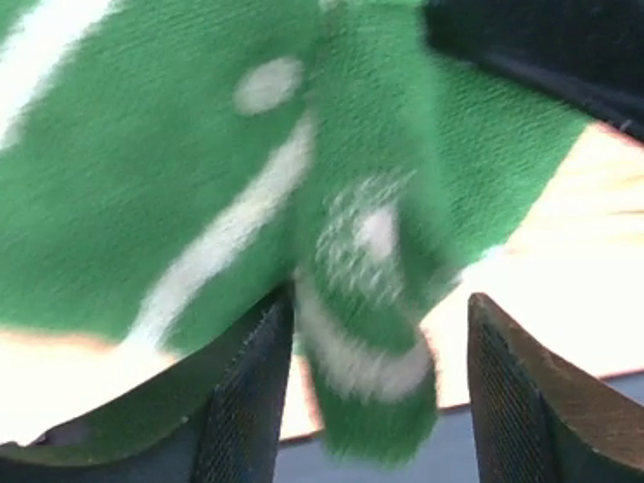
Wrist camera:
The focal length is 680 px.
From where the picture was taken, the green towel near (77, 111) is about 12.1 cm away.
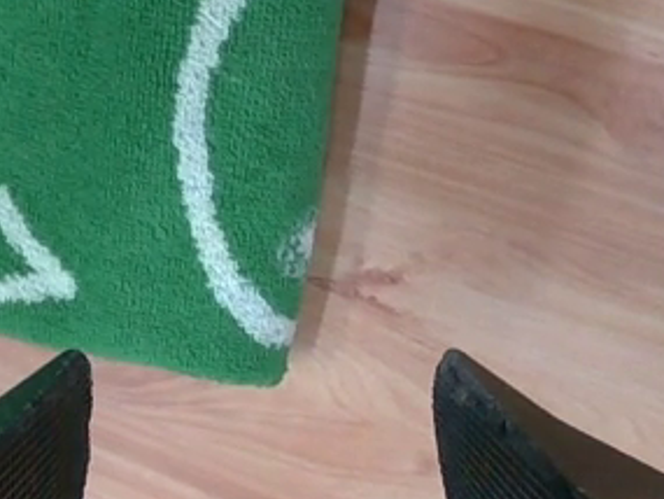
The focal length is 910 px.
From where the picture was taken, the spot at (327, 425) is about 23.9 cm away.
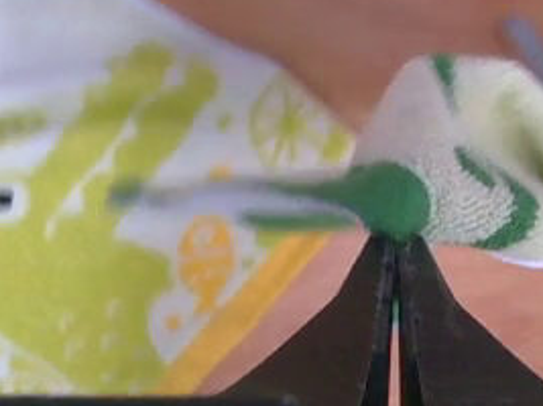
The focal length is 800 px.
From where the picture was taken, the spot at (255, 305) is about 42.1 cm away.
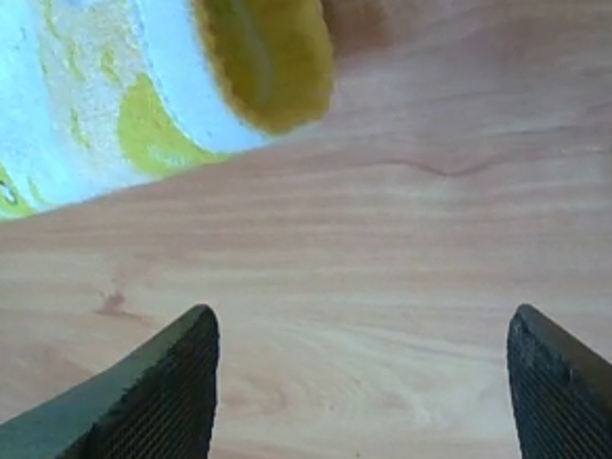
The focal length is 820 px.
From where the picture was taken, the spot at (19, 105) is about 22.4 cm away.
